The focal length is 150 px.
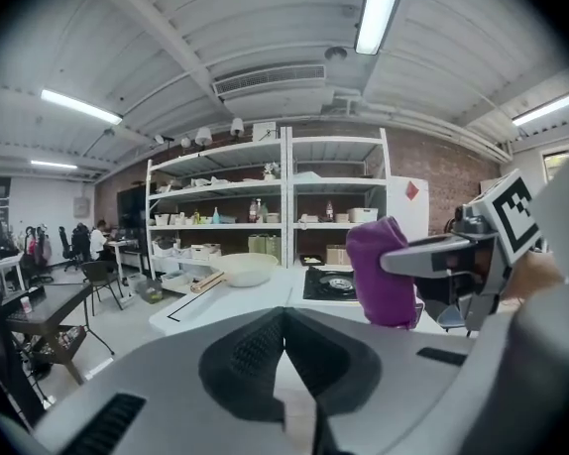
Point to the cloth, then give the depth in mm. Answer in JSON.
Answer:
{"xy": [383, 274], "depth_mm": 163}

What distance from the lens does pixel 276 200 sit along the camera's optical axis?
2.06 meters

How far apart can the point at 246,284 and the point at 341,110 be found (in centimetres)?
244.9

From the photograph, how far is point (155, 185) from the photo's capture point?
1768mm

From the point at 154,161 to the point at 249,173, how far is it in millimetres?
2252

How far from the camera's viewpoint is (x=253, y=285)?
0.58 meters

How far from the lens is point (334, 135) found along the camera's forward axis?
1.95 metres

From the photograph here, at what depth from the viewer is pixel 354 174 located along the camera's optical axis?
1.93 m

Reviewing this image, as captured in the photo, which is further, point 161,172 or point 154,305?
point 161,172

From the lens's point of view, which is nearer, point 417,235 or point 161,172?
point 417,235

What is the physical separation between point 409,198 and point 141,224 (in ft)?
12.74

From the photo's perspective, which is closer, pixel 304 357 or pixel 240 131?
pixel 304 357

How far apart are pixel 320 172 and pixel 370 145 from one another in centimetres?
74.7

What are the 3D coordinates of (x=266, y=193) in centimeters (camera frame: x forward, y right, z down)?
(202.7, -25.0, -46.6)

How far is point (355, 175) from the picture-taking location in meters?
1.93

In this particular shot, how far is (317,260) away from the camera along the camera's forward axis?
150.6 centimetres

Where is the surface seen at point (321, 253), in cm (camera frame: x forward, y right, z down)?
(201.9, 51.5, 35.4)

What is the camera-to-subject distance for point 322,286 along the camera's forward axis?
39.9 centimetres
